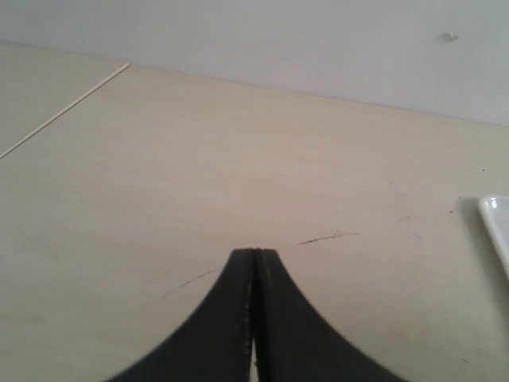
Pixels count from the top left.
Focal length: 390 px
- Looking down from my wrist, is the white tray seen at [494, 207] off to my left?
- no
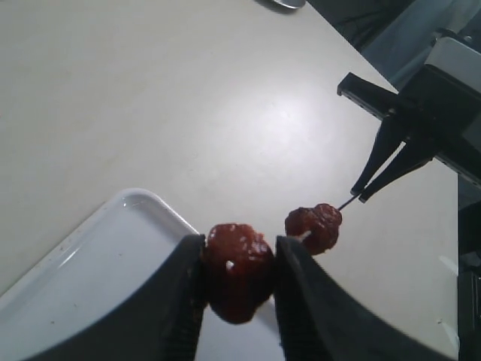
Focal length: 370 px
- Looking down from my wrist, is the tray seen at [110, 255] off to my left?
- yes
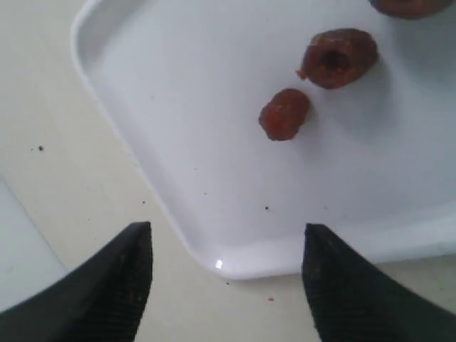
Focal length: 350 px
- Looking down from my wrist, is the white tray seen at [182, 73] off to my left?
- yes
